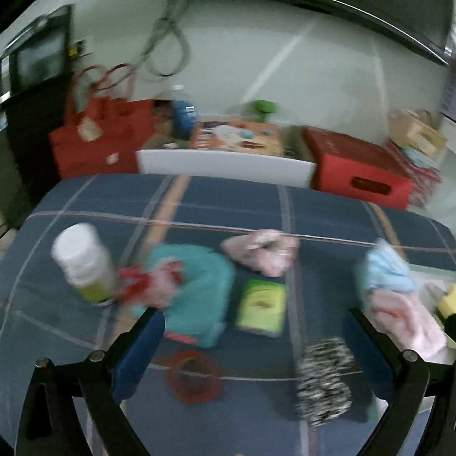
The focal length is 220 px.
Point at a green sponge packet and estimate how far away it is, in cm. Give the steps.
Position in the image: (262, 306)
Opposite edges: (239, 303), (285, 312)
Apparent size = sqrt((285 - 239)^2 + (312 - 303)^2) = 47 px
Physical size ≈ 5.3 cm
Distance from the camera = focal length * physical size / apparent size = 220 * 5.3 / 47 = 24.8 cm
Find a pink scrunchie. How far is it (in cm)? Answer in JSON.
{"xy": [263, 248], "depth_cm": 27.6}
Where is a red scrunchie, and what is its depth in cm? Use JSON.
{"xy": [192, 378], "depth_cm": 19.9}
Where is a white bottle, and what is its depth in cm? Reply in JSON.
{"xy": [84, 263], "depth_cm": 17.8}
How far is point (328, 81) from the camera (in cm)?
53.9
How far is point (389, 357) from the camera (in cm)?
6.6
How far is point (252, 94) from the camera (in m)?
0.591
